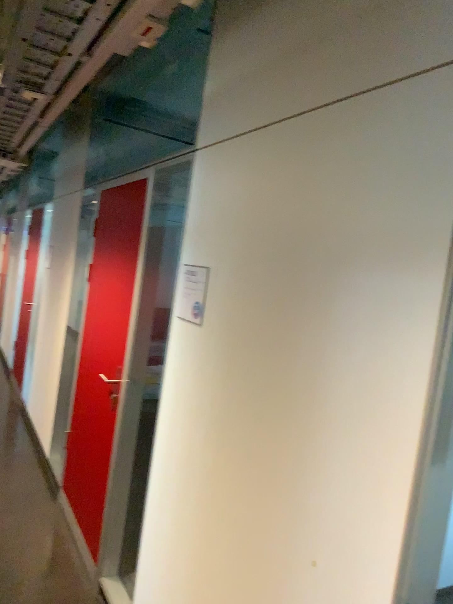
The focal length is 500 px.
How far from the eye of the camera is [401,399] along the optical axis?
3.22ft

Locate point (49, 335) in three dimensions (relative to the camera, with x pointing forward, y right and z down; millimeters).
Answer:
(4141, -1452, 327)

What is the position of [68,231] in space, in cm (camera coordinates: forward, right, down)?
(407, -127, -52)

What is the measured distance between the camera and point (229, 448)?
150cm

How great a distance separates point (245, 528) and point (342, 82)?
3.92 ft

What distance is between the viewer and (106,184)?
295 centimetres

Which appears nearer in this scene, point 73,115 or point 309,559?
point 309,559

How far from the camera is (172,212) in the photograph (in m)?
2.37

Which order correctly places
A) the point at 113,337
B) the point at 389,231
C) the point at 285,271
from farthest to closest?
the point at 113,337 → the point at 285,271 → the point at 389,231

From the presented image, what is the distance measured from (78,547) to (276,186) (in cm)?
239

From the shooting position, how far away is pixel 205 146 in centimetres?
187

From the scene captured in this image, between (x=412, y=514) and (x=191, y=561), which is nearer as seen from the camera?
(x=412, y=514)

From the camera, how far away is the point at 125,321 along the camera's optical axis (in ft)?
8.10

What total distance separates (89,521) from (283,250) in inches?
81.5

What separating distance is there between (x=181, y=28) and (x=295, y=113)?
257cm

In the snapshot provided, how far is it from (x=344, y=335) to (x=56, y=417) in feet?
9.50

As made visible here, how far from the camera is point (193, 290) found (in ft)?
5.99

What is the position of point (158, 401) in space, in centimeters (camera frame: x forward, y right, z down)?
(201, -27, 42)

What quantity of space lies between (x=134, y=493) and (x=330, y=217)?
1.79 m

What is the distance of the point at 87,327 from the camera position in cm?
307

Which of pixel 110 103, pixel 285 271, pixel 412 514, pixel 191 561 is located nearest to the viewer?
pixel 412 514

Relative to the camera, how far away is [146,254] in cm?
246

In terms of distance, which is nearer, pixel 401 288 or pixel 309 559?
pixel 401 288
